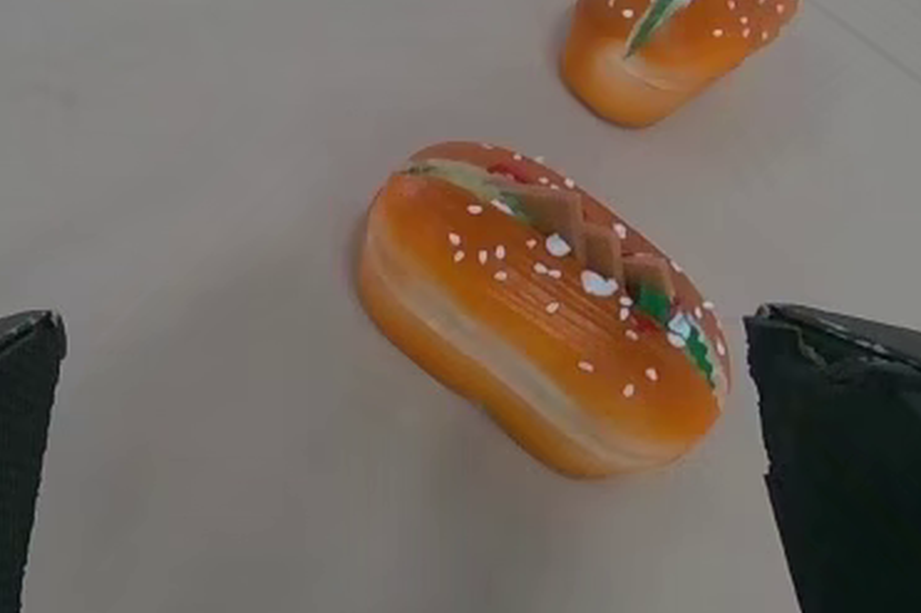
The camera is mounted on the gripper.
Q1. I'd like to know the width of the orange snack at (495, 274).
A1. approx. 1.9 inches

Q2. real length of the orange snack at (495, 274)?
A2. approx. 3.1 inches

